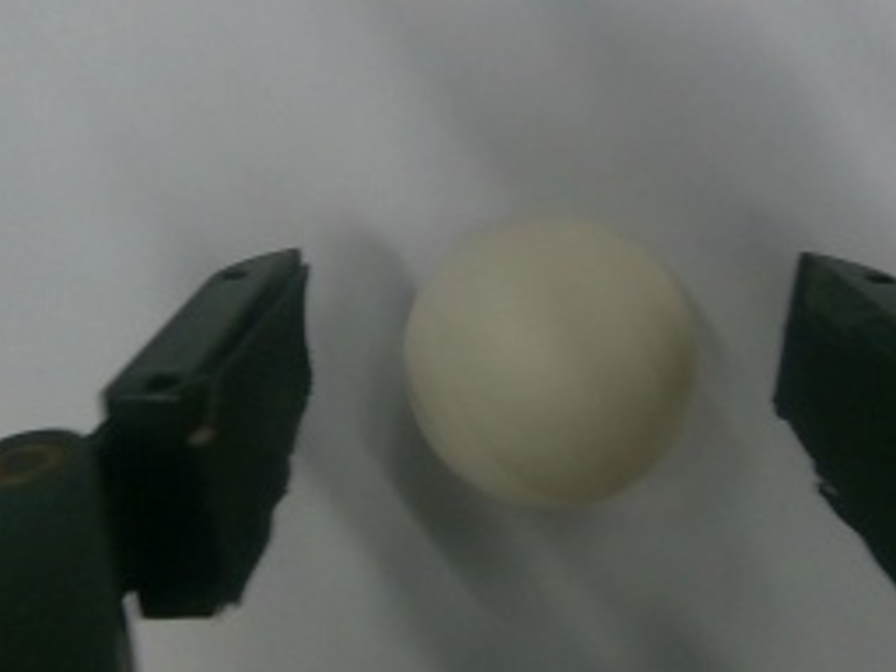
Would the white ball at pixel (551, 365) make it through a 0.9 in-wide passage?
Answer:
No
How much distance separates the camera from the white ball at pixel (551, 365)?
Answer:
3.8 in
